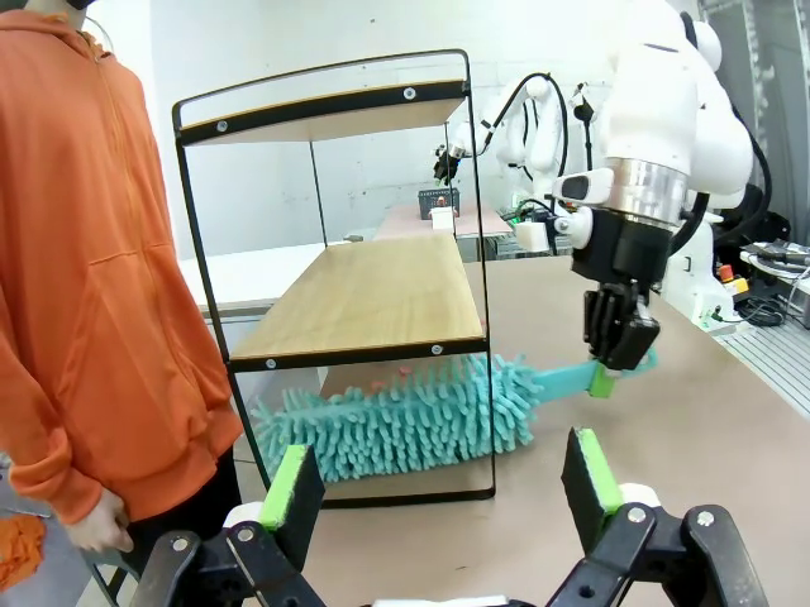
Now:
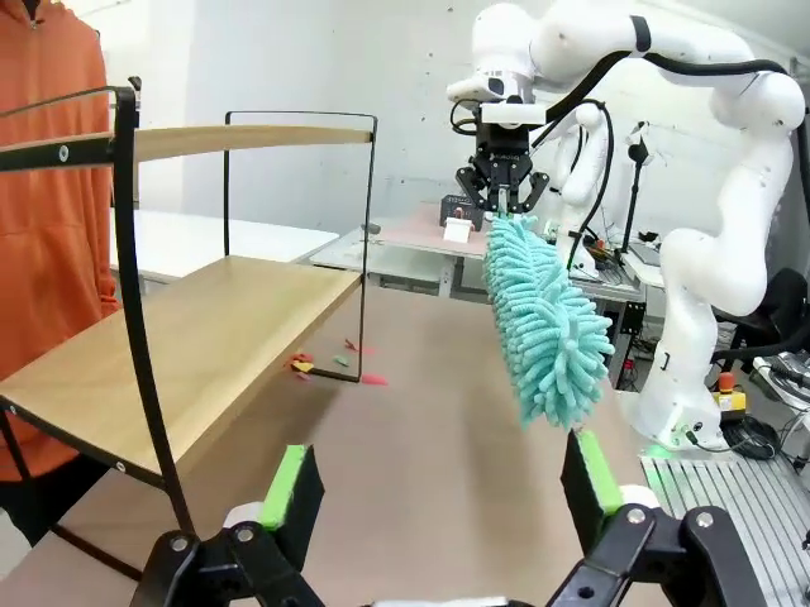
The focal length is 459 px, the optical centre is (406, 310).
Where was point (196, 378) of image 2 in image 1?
[421, 298]
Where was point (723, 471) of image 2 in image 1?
[748, 338]
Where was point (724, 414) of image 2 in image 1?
[734, 297]
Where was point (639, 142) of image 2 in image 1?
[582, 102]
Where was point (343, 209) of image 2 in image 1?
[307, 233]
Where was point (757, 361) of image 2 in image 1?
[743, 254]
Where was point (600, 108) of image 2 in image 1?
[547, 78]
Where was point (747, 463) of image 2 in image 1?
[764, 330]
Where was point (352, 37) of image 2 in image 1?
[285, 66]
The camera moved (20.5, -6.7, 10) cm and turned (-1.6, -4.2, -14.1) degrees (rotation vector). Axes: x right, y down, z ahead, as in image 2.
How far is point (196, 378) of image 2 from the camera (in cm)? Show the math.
Match in image 1: (421, 298)
Lens distortion: too large to triangulate
Depth by eye ≈ 31.8 cm
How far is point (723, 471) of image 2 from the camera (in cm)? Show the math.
Match in image 1: (748, 338)
Lens distortion: too large to triangulate
Depth by eye ≈ 69.0 cm
